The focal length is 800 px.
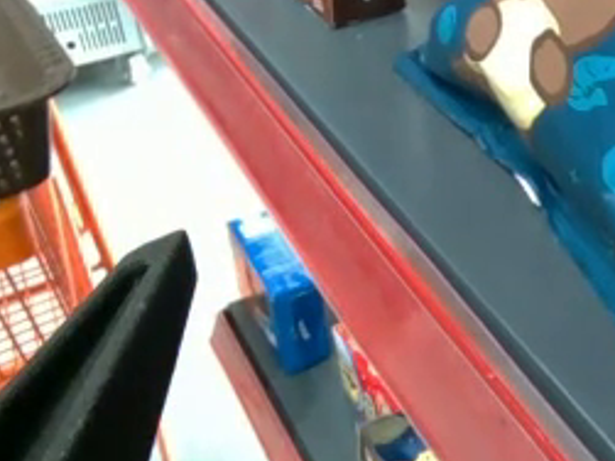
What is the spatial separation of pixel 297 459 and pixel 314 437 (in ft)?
0.080

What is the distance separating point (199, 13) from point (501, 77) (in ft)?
0.706

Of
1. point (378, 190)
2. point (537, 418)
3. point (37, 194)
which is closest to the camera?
point (537, 418)

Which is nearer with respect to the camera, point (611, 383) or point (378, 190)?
point (611, 383)

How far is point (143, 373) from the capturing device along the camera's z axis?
0.106 metres

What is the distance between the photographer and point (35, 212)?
23.16 inches

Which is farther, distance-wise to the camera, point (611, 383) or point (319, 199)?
point (319, 199)

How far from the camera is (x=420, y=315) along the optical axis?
0.286 metres

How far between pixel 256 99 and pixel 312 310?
380 millimetres

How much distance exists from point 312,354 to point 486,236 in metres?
0.494

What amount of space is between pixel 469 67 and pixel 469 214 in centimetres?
5.8

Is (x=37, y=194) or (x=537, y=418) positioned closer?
(x=537, y=418)

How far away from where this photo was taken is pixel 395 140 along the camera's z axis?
0.340 m

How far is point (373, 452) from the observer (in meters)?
0.527

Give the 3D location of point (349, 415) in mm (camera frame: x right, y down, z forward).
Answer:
(39, 165, 713)

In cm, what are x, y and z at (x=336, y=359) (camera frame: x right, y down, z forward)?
(3.0, 12.1, 76.0)

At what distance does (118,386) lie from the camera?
98mm

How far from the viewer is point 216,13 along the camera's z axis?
0.459 m

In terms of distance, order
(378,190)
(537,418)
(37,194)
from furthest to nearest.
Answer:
1. (37,194)
2. (378,190)
3. (537,418)

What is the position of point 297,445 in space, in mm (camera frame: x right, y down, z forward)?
(-6, 187, 702)

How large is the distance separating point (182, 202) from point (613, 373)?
143.2cm

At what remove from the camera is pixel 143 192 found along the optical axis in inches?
65.15

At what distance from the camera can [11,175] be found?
541mm
